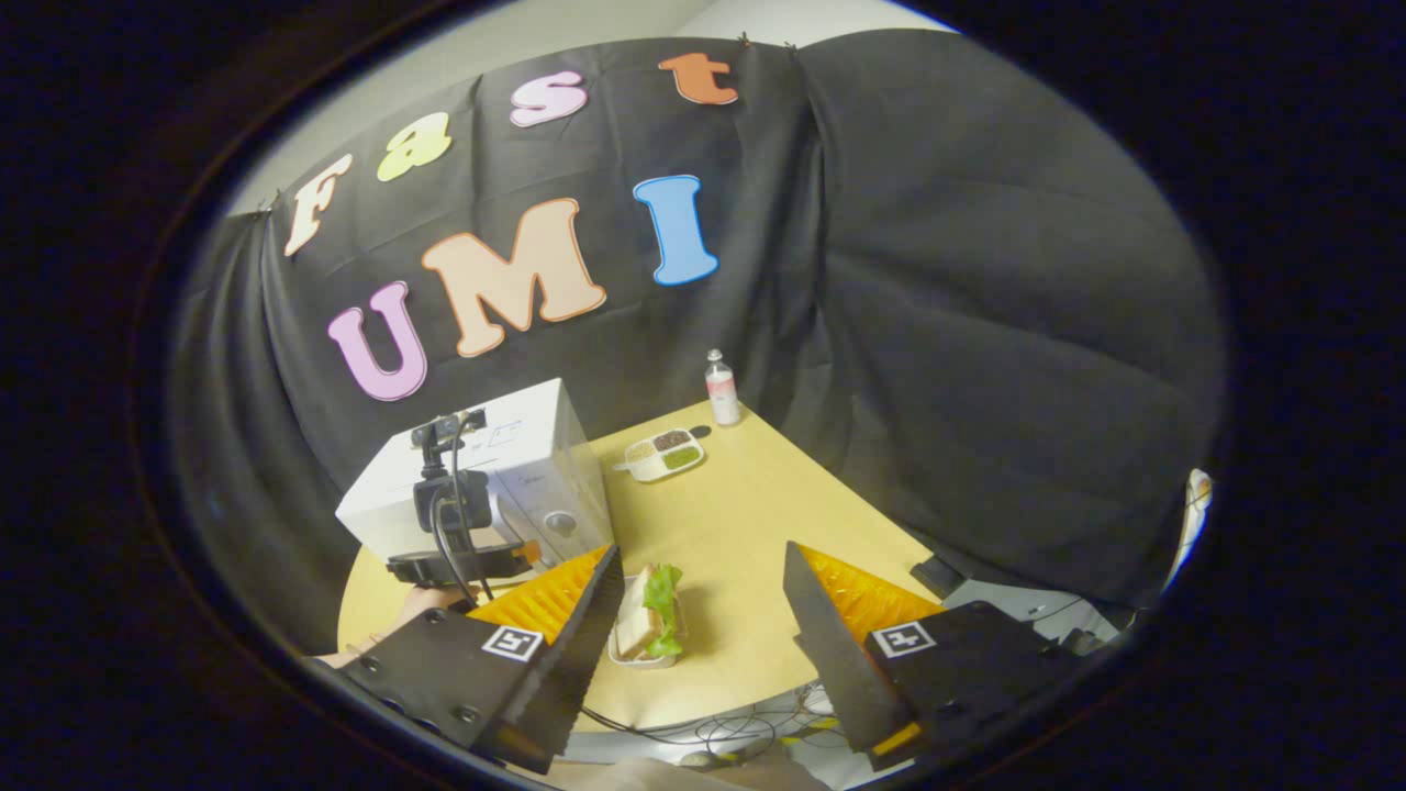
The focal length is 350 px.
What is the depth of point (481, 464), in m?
0.380
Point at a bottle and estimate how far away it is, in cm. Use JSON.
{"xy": [720, 375], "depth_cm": 74.6}
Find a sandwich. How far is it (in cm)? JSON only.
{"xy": [646, 633], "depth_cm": 24.9}
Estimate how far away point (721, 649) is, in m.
0.327
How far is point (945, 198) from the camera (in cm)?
47.9
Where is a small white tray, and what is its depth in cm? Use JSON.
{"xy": [646, 468], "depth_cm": 70.3}
